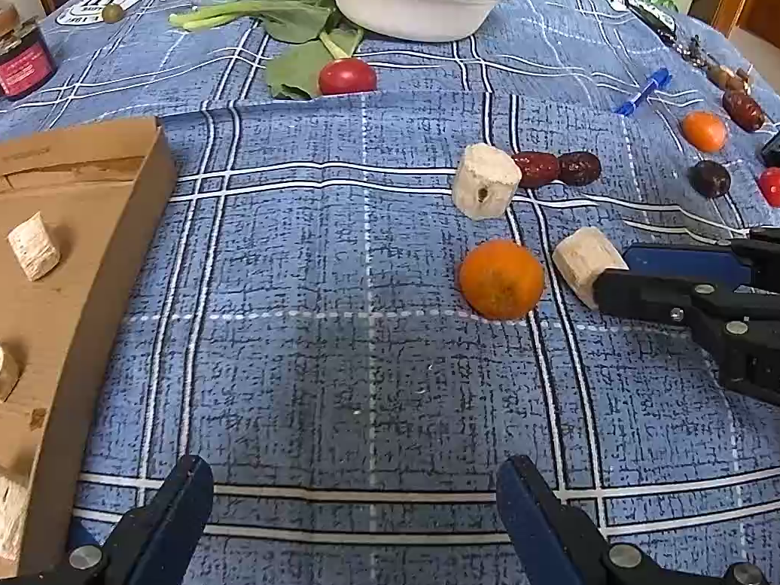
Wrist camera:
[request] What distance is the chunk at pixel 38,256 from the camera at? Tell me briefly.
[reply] Depth: 17.9cm.
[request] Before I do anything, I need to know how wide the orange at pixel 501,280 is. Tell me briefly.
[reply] About 3.3cm across.
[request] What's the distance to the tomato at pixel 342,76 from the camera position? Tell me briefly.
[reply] Roughly 23.2cm.
